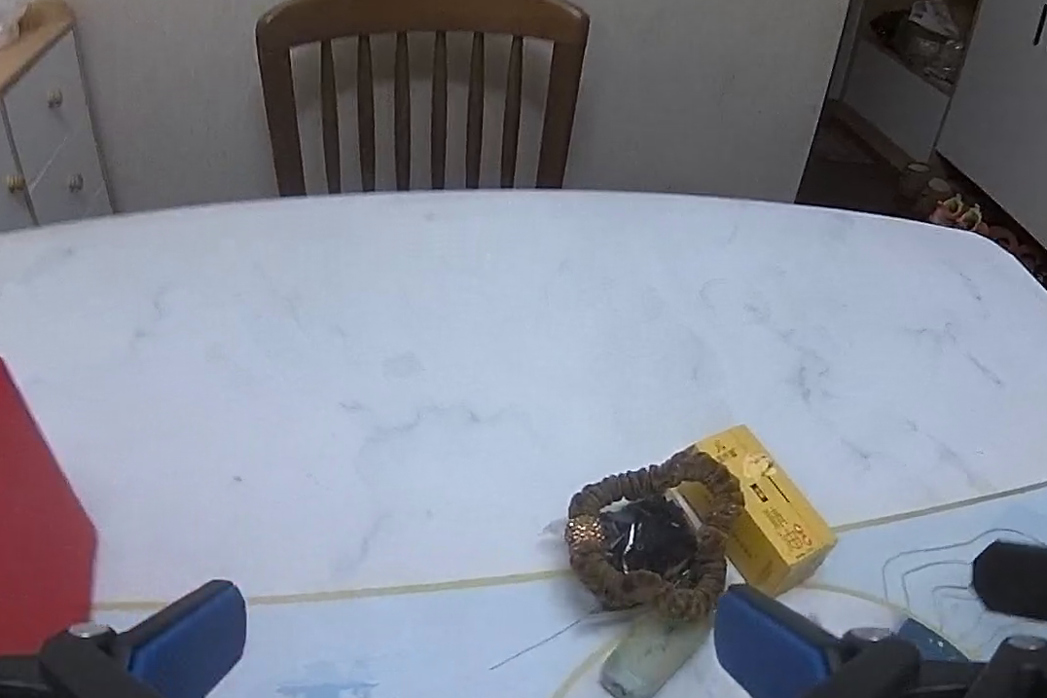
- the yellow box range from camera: 27 cm
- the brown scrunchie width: 6 cm
